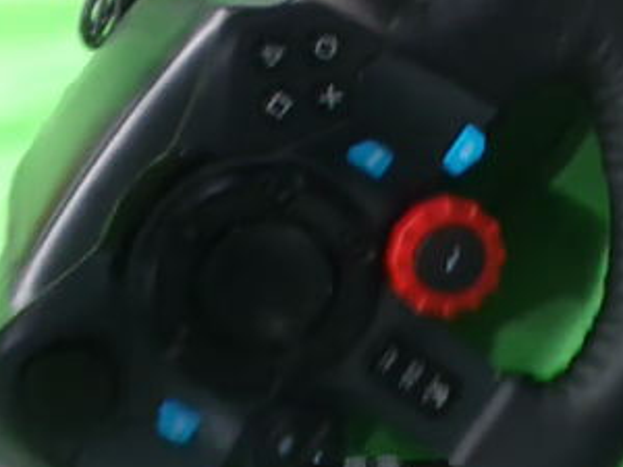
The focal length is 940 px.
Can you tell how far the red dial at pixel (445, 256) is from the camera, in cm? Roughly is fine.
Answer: It's 28 centimetres away.
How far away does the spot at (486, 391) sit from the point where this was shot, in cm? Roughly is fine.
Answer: I'd estimate 29 centimetres.
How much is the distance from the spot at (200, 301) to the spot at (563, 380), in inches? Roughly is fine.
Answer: Estimated: 5 inches.
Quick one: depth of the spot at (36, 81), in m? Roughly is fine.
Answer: The depth is 0.54 metres.
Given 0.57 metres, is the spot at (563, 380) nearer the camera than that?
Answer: yep
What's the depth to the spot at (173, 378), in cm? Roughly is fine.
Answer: It's 27 centimetres away.
